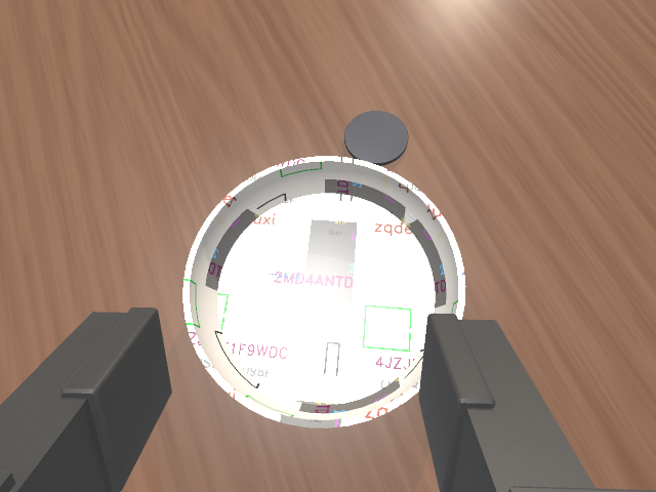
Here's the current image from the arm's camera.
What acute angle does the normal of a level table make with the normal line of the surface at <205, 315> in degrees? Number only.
71

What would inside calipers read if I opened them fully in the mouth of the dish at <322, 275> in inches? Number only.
3.3

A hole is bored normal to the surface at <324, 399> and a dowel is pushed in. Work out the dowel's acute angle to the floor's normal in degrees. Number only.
2

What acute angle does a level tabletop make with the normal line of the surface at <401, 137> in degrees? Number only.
90

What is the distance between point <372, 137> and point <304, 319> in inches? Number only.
3.0

